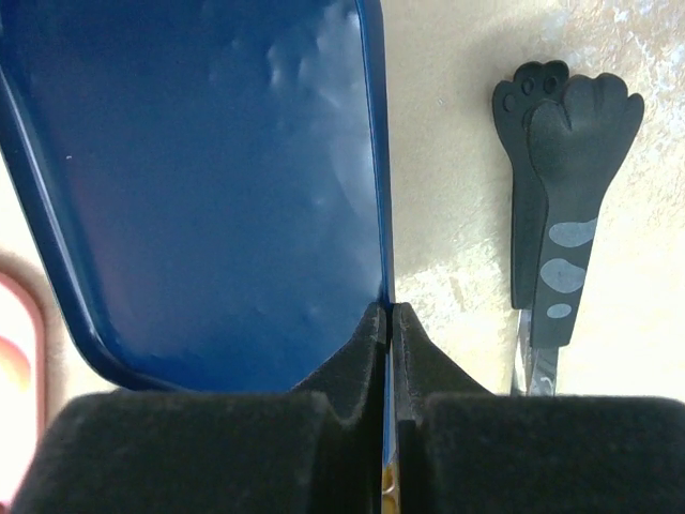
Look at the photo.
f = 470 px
which one closer to camera, the point at <189, 404> or the point at <149, 142>?

point at <189, 404>

What depth would a depth sensor at the camera report for the point at <305, 127>? Answer in centimeters. Just the number.

15.2

The point at <294, 457> closer than 2 cm to the lens? Return a boolean.

false

Does the camera see the point at <537, 224> at a greater distance than the point at <641, 469>? Return a boolean.

true

Please give distance of the point at <294, 457> from the point at <149, 142>. Answer in centimeters. Just the number.

18.3

Work out how far the point at <303, 254> is from the camera's viewpoint. Answer in centimeters. Just the number.

17.2

How far apart are the point at <189, 404> and the point at <641, 469> in real space, point to point? Answer in centimeters. Just the number.

3.2

